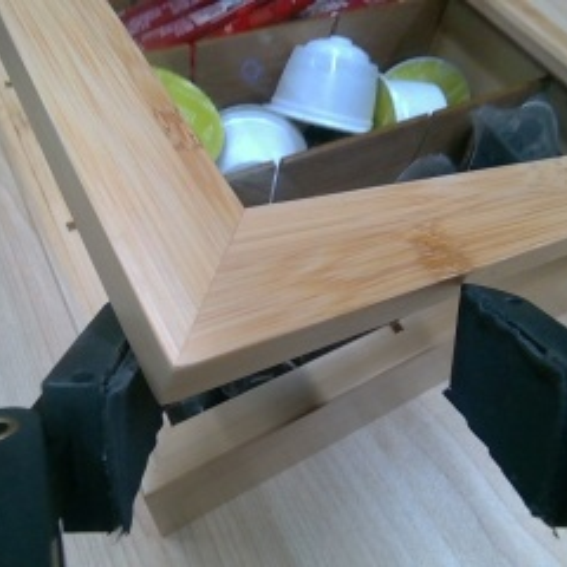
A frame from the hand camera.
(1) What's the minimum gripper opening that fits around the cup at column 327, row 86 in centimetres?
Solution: Just about 4 cm.
